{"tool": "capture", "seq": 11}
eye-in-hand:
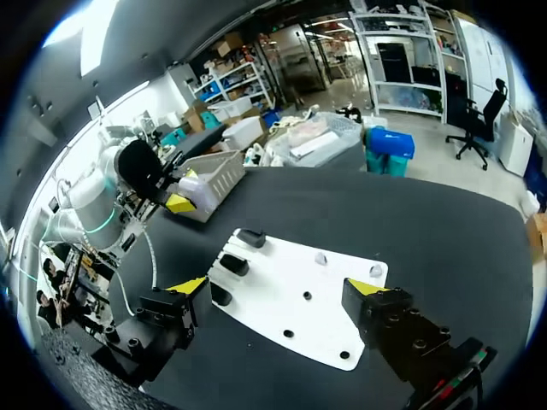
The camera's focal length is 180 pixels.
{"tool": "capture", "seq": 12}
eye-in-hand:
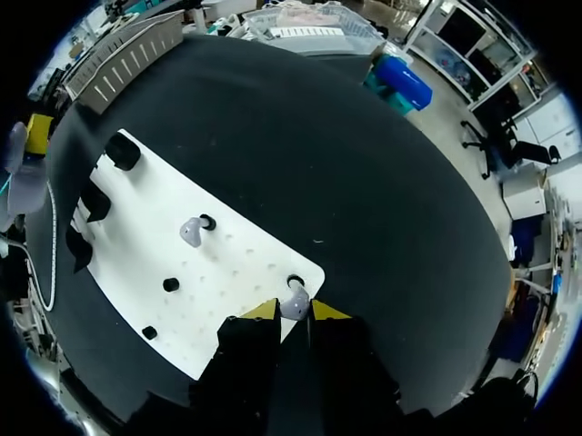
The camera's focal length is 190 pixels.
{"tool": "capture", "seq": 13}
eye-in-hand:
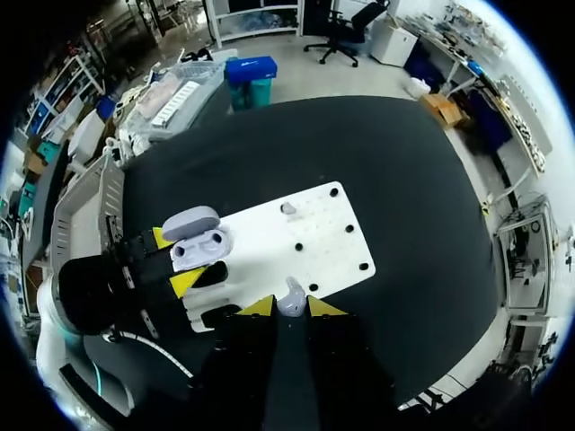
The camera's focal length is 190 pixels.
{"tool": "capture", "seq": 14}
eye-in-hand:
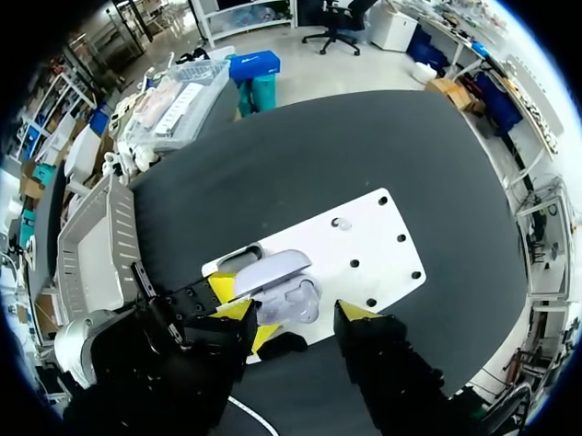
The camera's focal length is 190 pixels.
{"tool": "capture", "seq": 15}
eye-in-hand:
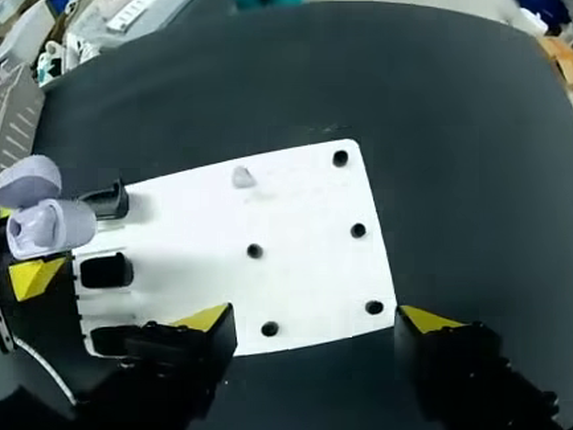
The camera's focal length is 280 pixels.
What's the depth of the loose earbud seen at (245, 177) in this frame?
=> Roughly 0.214 m from the viewpoint.
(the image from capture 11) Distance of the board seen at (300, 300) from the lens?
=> I'd estimate 0.234 m.
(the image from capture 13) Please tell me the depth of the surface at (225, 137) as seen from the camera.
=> I'd say 0.323 m.
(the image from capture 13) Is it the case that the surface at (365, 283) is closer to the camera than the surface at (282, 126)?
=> yes
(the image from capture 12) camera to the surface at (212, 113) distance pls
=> 0.164 m.
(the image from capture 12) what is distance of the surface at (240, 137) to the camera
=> It's 0.163 m away.
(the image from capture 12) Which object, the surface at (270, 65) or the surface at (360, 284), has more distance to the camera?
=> It's the surface at (270, 65).
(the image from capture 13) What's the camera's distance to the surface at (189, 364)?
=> Estimated at 0.225 m.
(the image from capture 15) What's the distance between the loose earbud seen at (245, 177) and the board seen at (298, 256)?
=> approx 0.073 m
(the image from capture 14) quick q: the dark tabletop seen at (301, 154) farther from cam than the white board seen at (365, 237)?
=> yes
